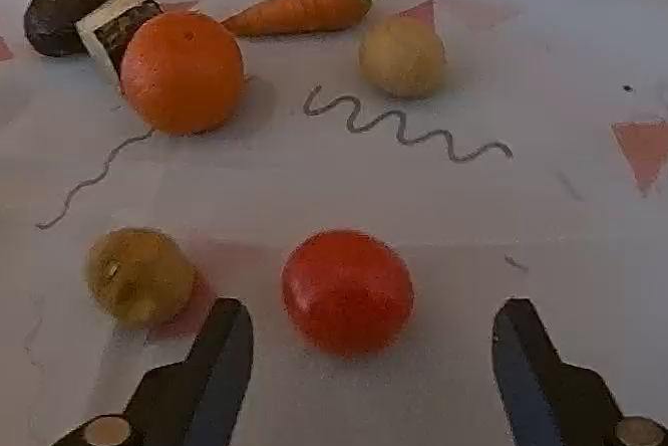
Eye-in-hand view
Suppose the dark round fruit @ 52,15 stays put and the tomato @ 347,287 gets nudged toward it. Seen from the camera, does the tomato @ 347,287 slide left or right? left
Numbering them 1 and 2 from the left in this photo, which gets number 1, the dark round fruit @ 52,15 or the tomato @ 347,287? the dark round fruit
